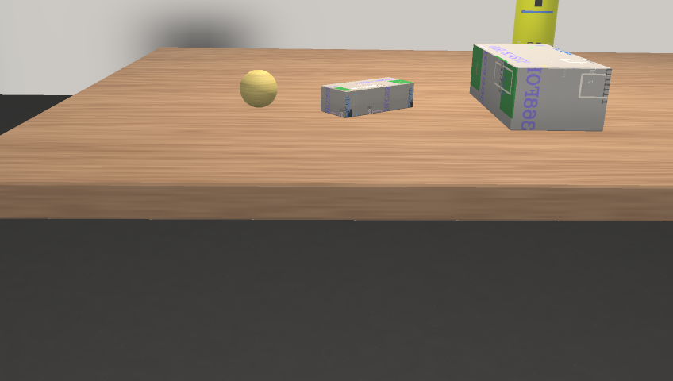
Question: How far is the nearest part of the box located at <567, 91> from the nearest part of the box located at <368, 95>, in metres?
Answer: 0.085

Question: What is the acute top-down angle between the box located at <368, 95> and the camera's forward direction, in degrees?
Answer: 51

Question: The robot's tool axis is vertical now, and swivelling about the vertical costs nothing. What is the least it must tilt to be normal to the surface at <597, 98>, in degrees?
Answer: 90

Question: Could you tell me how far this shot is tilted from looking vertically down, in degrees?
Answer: 71

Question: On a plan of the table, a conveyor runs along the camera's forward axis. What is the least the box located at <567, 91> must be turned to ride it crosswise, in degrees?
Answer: 89

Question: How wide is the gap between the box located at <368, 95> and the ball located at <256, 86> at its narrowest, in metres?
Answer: 0.052

